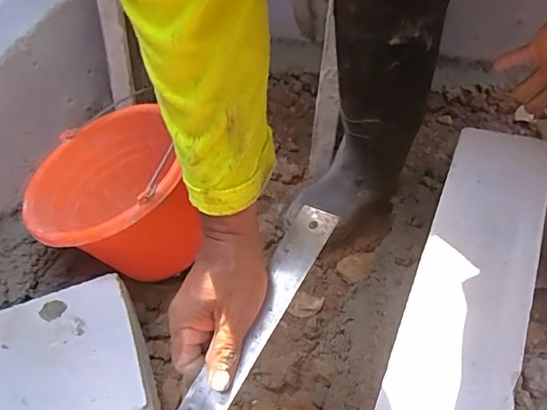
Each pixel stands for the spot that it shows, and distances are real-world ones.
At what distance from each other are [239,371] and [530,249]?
0.933 feet

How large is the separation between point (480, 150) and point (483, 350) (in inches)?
9.39

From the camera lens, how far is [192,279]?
38.7 cm

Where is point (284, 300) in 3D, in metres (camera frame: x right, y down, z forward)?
(0.010, 0.080, 0.406)

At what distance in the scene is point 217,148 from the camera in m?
0.367

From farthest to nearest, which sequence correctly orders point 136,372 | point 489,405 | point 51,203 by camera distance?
point 51,203, point 136,372, point 489,405

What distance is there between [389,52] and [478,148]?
148mm

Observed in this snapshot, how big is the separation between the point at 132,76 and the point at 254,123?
52.5 centimetres

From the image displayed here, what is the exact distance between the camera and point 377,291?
0.678 metres

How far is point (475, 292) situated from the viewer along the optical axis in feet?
1.373

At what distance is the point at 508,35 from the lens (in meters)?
0.865

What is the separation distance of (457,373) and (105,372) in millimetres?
388

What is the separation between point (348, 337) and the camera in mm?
649

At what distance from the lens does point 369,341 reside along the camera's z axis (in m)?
0.627

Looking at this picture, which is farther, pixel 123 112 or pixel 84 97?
pixel 84 97

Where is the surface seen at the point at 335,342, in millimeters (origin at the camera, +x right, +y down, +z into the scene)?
(85, 187, 655)

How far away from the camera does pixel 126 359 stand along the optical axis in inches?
22.27

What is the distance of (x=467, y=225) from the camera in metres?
0.471

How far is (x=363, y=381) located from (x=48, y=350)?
1.232ft

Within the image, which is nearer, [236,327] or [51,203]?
[236,327]

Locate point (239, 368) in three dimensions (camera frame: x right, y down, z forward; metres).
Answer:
(-0.027, 0.129, 0.383)

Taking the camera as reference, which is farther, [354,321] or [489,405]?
[354,321]

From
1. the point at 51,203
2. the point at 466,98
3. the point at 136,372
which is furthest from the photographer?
the point at 466,98
